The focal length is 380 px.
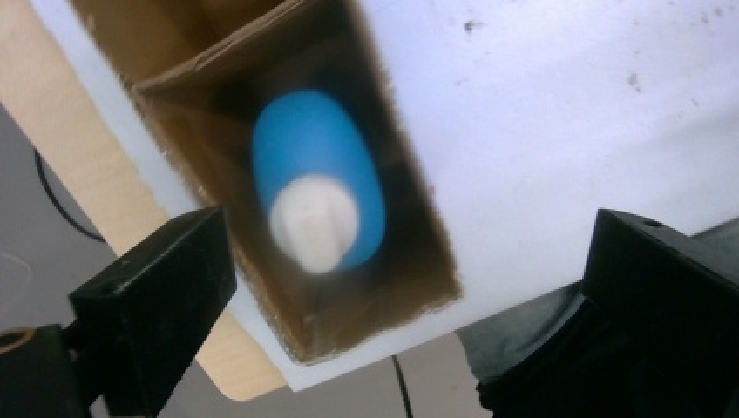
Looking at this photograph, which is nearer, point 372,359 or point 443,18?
point 443,18

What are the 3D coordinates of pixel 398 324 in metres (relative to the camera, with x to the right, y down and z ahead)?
(0.015, 0.059, 0.195)

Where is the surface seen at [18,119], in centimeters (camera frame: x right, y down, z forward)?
(-31.0, -7.9, 33.1)

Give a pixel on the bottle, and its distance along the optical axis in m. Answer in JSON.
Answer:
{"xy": [318, 194], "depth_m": 0.136}

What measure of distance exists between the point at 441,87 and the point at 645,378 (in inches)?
14.98

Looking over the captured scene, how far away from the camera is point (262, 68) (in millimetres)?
287

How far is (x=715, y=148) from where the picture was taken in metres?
0.327

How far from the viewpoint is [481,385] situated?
0.552 meters

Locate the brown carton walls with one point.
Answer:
(427, 253)

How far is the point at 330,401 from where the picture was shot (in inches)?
48.90

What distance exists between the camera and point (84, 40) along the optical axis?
0.302 metres

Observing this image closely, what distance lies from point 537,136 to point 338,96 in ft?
0.564

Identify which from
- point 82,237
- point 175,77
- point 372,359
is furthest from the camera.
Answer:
point 82,237

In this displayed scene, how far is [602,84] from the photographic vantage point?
0.310m

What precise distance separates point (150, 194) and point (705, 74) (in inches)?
19.33

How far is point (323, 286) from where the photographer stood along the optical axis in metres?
0.244

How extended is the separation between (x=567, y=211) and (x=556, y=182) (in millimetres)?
31

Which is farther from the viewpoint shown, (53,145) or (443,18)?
(53,145)

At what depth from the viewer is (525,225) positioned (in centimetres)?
34.8
